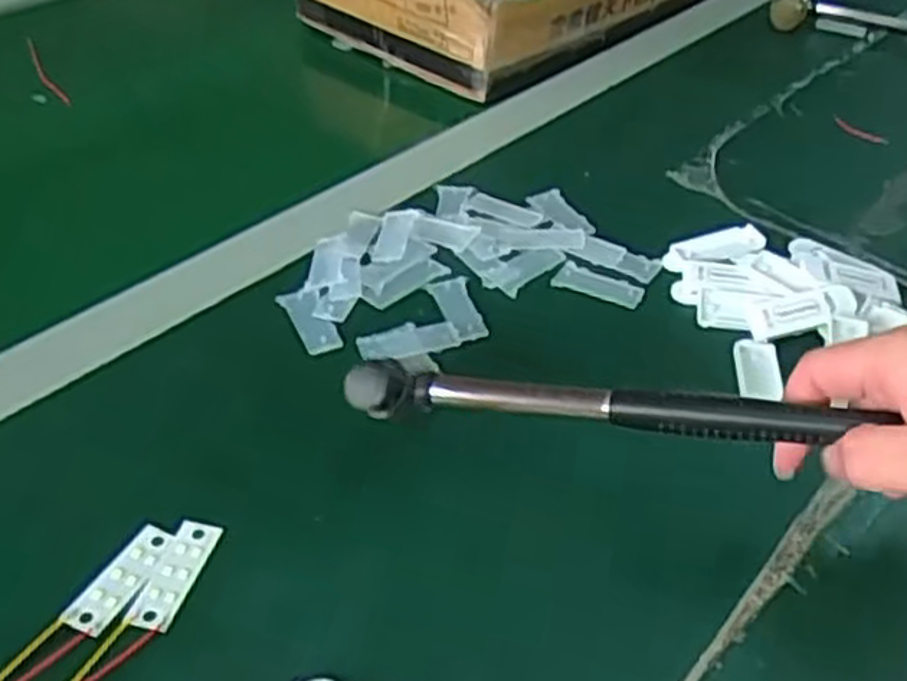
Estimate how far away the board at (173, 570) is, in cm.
36.6
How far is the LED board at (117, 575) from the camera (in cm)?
36.1
